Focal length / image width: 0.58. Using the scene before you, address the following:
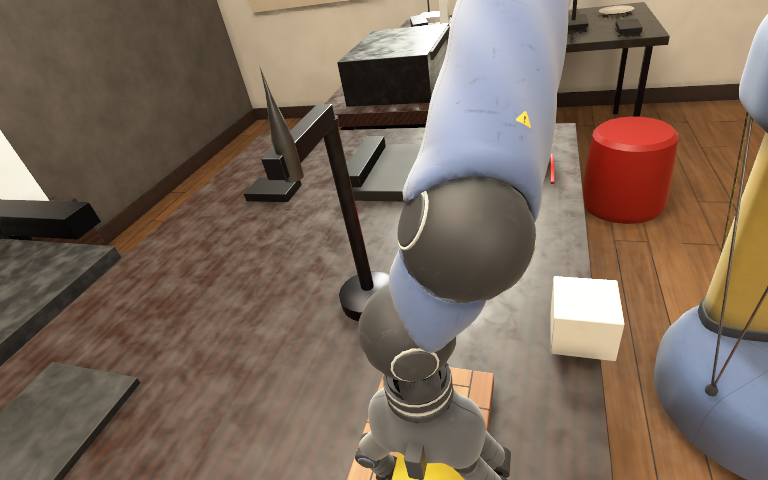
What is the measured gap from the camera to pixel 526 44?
30.5 cm

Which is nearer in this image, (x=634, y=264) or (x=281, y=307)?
(x=281, y=307)

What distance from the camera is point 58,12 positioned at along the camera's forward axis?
7.667 ft

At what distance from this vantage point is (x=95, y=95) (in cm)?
255.4

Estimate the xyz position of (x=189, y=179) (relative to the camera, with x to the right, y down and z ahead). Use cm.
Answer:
(-139.0, -43.2, 321.3)

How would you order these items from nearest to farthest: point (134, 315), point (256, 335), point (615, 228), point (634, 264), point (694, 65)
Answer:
1. point (256, 335)
2. point (134, 315)
3. point (634, 264)
4. point (615, 228)
5. point (694, 65)

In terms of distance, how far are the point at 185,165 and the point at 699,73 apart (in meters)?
3.493

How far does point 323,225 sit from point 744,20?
3041mm

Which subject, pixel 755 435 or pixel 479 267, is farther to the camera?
pixel 755 435

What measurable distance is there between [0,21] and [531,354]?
8.928 feet

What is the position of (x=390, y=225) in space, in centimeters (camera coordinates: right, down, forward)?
(1.5, -3.3, 102.8)

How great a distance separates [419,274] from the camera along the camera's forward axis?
289 millimetres

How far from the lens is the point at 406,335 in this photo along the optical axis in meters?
0.314

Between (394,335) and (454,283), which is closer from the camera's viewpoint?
(454,283)

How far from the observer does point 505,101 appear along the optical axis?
0.937 feet

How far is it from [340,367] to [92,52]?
2696mm

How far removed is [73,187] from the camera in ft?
8.062

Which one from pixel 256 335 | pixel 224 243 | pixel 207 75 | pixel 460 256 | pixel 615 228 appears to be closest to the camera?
pixel 460 256

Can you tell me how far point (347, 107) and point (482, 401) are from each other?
127.7cm

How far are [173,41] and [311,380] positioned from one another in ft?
10.288

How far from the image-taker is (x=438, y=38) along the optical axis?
160.6 cm

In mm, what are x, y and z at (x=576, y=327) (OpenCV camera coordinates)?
(273, 124, 638)

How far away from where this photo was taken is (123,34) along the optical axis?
8.879 feet
